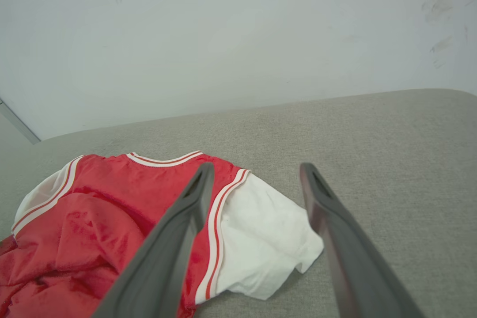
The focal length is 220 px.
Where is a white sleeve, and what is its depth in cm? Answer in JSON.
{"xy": [263, 251], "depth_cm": 18.4}
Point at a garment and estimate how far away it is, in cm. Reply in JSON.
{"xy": [88, 214], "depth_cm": 22.2}
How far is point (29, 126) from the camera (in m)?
0.83
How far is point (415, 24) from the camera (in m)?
0.48
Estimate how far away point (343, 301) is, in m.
0.06
